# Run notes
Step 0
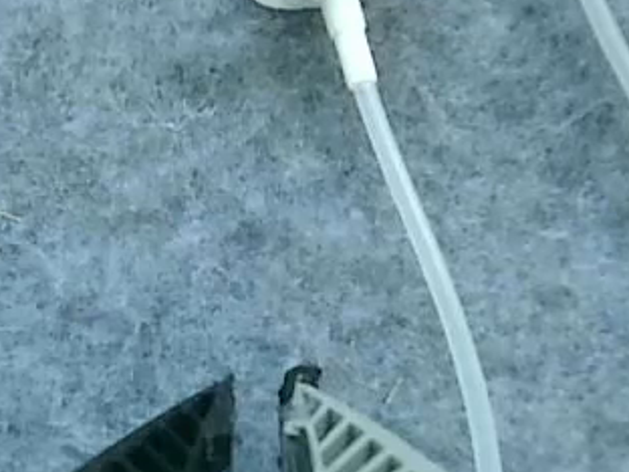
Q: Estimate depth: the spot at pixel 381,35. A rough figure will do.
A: Around 14 cm.
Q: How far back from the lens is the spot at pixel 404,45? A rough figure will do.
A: Around 14 cm.
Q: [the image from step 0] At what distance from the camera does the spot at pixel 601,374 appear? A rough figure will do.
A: Around 13 cm.
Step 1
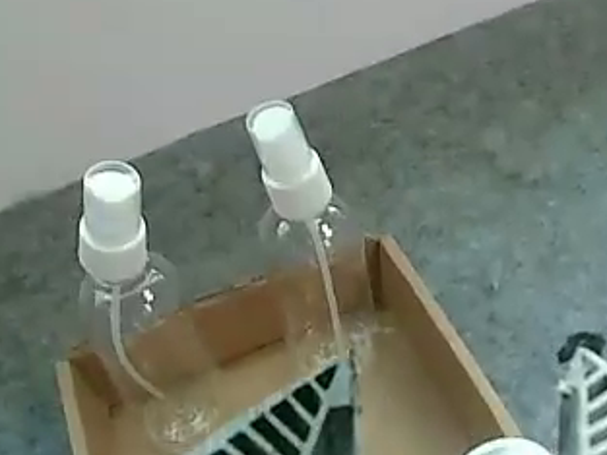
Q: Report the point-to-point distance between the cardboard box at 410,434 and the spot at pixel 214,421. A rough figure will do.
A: Around 9 cm.
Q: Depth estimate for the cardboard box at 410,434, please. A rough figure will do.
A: Around 37 cm.
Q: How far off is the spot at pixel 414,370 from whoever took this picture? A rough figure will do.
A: Around 39 cm.
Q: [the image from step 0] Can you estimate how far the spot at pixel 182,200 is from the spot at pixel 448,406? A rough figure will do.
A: Around 5 cm.
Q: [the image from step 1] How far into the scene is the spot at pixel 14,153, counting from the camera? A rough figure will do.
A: Around 50 cm.
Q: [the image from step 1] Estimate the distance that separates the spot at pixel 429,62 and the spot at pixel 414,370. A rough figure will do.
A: Around 24 cm.
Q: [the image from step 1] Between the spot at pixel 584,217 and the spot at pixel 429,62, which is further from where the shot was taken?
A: The spot at pixel 429,62.
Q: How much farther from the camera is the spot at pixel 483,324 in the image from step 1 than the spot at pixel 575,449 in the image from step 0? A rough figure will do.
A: 27 cm.
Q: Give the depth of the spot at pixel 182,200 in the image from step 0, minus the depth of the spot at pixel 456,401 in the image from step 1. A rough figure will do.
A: -22 cm.
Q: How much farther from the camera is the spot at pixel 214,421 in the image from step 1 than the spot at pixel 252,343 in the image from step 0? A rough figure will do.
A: 25 cm.
